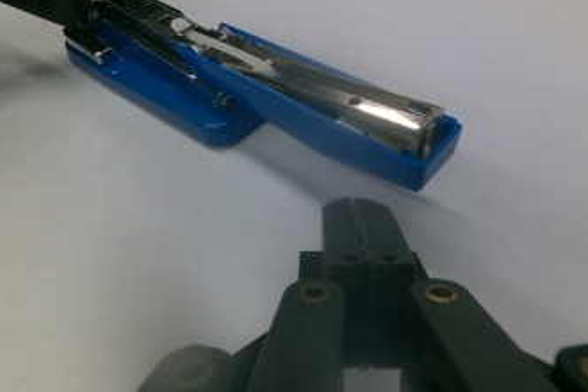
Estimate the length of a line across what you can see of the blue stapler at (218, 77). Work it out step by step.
Actual span ~ 4.9 cm
Endpoints: (195, 138), (237, 29)
Span in the image = sqrt((237 - 195)**2 + (138 - 29)**2) = 117 px
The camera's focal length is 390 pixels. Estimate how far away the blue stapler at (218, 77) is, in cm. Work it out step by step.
Depth = focal length * actual span / span in the image = 390 * 4.9 / 117 = 16.3 cm
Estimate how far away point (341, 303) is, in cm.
6.5
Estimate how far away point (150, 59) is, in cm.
17.9
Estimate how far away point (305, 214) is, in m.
0.14
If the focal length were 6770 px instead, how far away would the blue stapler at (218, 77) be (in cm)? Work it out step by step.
Depth = focal length * actual span / span in the image = 6770 * 4.9 / 117 = 283.5 cm
